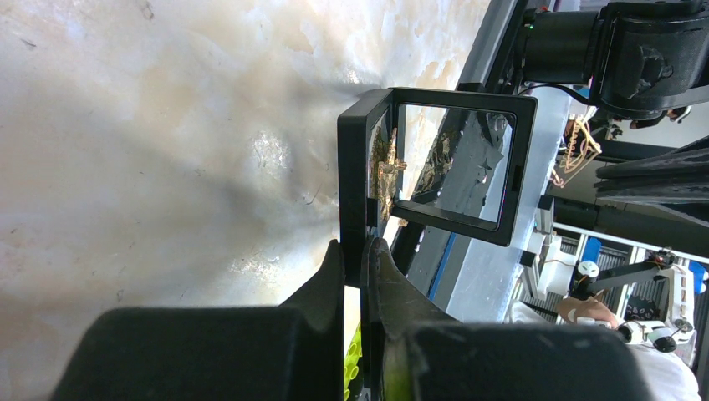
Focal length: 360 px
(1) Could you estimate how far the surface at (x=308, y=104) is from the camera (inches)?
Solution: Relative to the camera, the surface at (x=308, y=104) sits at a depth of 5.7 inches.
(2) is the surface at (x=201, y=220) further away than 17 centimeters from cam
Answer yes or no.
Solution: No.
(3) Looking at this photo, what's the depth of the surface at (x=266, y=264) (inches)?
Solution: Measured from the camera, the surface at (x=266, y=264) is 5.7 inches away.
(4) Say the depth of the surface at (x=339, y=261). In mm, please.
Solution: The z-distance from the camera to the surface at (x=339, y=261) is 115 millimeters.
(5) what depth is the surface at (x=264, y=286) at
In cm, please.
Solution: The surface at (x=264, y=286) is at a depth of 14.8 centimeters.
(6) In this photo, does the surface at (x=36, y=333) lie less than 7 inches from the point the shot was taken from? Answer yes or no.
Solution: Yes.
